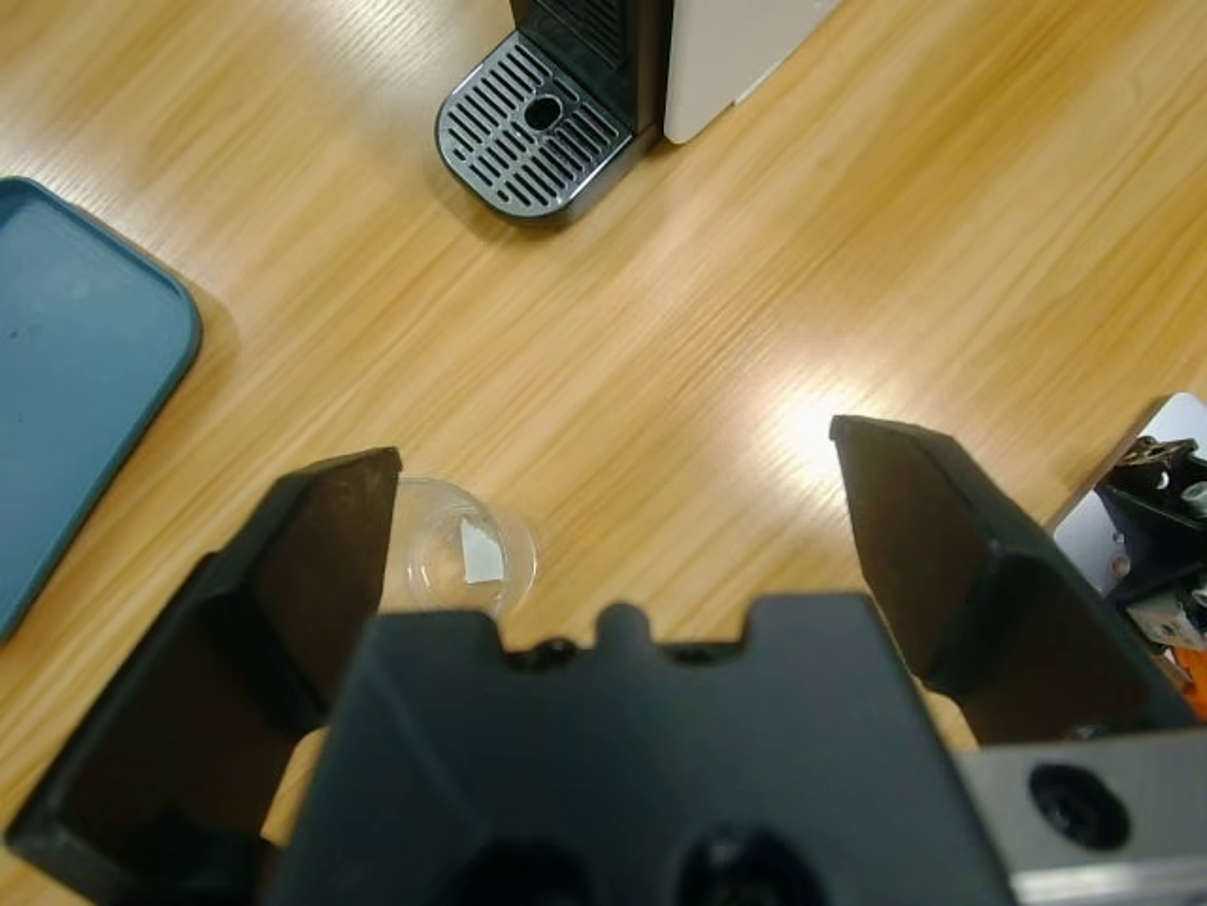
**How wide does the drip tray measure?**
8.3 cm

